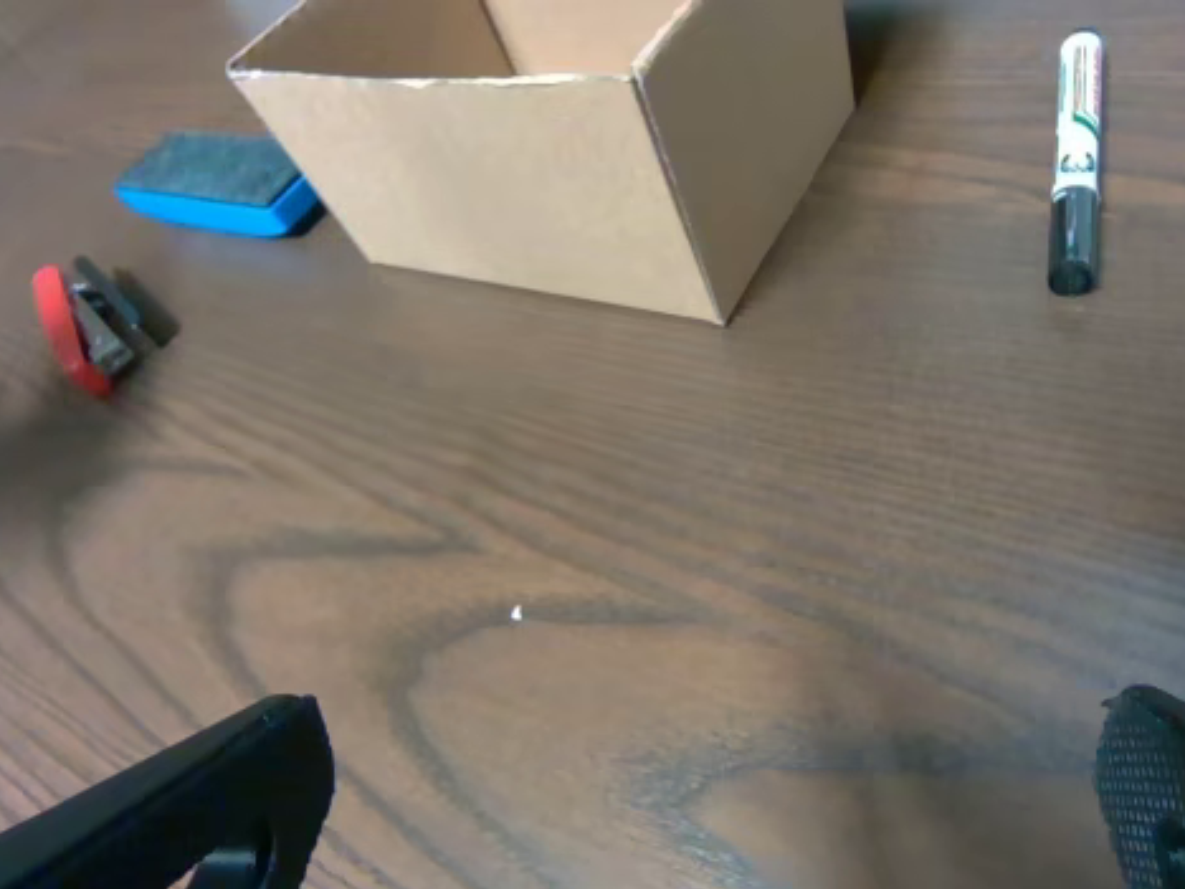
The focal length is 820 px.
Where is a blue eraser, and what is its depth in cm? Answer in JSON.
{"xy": [219, 181], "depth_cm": 42.4}
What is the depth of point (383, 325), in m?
0.35
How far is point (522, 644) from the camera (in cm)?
24.2
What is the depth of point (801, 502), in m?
0.24
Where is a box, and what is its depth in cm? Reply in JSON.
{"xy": [563, 148], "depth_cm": 24.6}
